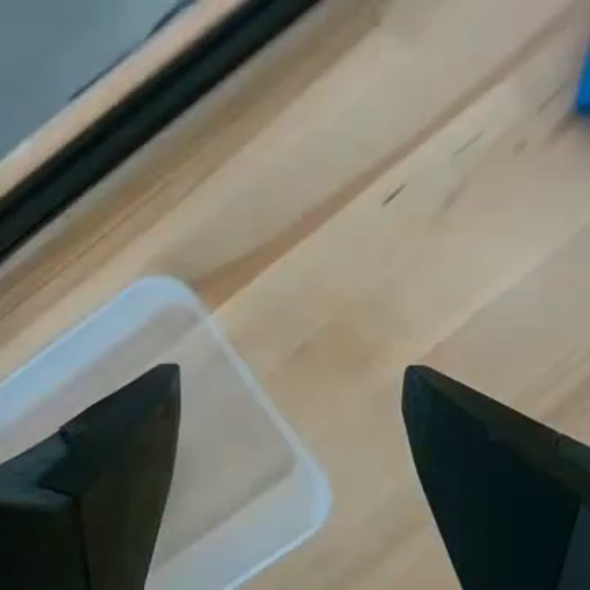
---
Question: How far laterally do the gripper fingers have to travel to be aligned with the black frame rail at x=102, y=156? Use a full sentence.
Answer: The TCP must translate sideways to align with the black frame rail at x=102, y=156, by 8.9 cm left.

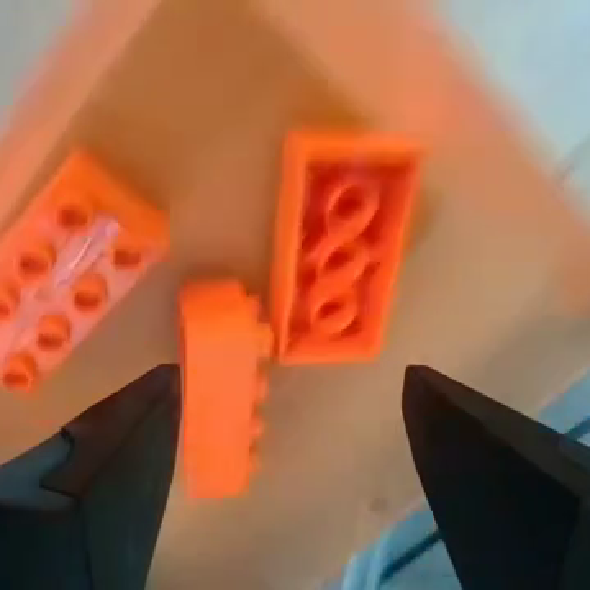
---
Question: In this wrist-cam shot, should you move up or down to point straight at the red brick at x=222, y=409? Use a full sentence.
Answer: Seen from the hand camera, aiming at the red brick at x=222, y=409 calls for a shift down.

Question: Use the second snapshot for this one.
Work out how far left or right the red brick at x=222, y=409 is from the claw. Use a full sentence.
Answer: Laterally, the red brick at x=222, y=409 lies away from the gripper tips by 1.9 cm left.

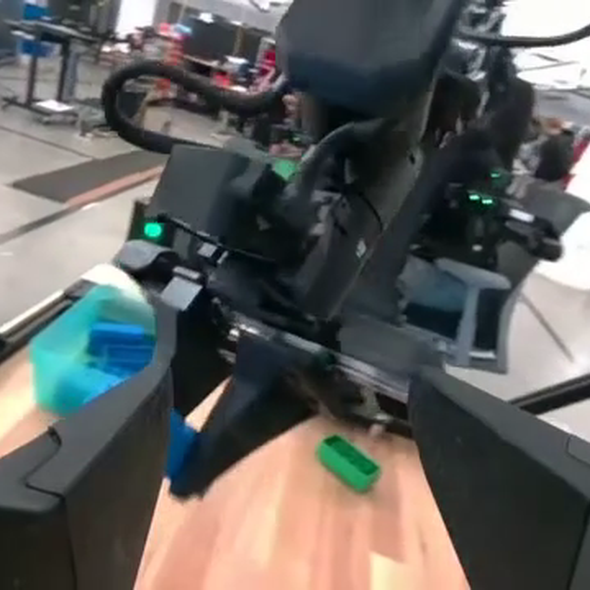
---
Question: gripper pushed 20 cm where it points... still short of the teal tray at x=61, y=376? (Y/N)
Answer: Y

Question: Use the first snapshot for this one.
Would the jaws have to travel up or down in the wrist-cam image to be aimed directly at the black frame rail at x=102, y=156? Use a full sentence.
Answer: In my own camera frame, to point at the black frame rail at x=102, y=156 I have to go up.

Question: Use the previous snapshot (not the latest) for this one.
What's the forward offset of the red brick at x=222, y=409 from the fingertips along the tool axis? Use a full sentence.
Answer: Along where the gripper points, the separation between its tips and the red brick at x=222, y=409 is 3.8 cm.

